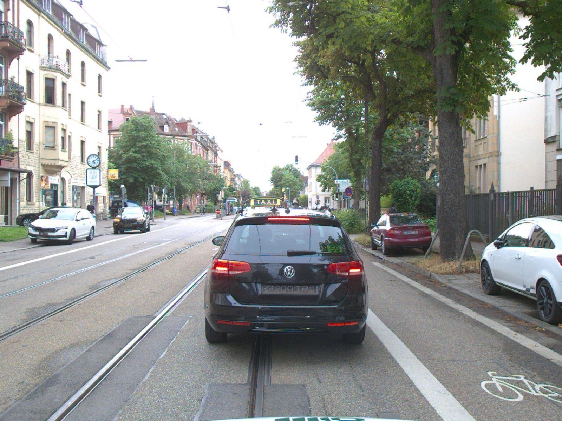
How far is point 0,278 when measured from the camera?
12610 mm

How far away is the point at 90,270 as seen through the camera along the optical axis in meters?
13.9

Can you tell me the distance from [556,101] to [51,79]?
3453cm

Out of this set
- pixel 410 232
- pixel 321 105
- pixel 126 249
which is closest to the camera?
pixel 410 232

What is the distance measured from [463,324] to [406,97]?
18557 mm

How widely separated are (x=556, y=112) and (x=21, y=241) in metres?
26.7

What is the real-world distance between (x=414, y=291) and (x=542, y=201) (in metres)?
9.94

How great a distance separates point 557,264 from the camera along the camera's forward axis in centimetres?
798

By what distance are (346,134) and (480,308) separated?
2674 cm

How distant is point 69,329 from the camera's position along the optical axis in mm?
7084

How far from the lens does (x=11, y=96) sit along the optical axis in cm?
3750

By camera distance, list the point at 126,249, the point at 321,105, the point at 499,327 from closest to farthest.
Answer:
the point at 499,327
the point at 126,249
the point at 321,105

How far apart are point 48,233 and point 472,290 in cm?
1864

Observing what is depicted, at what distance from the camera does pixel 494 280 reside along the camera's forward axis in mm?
10412

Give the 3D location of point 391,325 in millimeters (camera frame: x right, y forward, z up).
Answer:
(1478, 7583, -1465)

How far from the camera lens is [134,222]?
35.8m

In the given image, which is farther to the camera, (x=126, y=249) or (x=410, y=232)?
(x=126, y=249)

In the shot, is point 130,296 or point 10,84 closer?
point 130,296

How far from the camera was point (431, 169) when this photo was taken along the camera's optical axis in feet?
148

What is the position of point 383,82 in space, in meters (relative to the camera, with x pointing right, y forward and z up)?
(4.30, 23.69, 5.12)

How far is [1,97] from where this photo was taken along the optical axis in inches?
1458

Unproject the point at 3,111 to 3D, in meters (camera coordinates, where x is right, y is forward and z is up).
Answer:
(-17.82, 36.68, 6.05)
